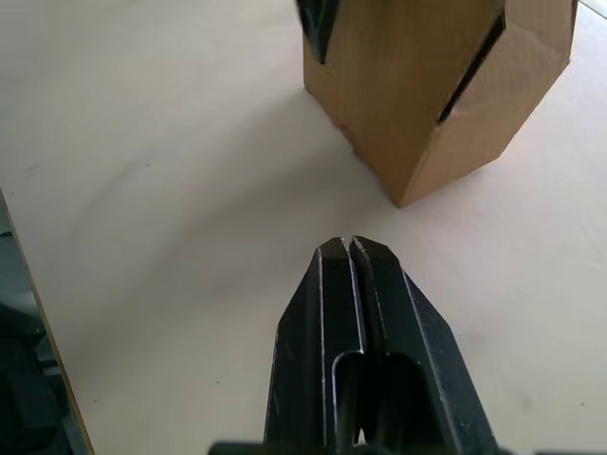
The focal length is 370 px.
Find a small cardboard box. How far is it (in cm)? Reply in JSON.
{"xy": [429, 84], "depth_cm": 13.1}
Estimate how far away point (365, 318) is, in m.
0.066
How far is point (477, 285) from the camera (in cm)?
16.2
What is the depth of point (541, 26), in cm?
11.8
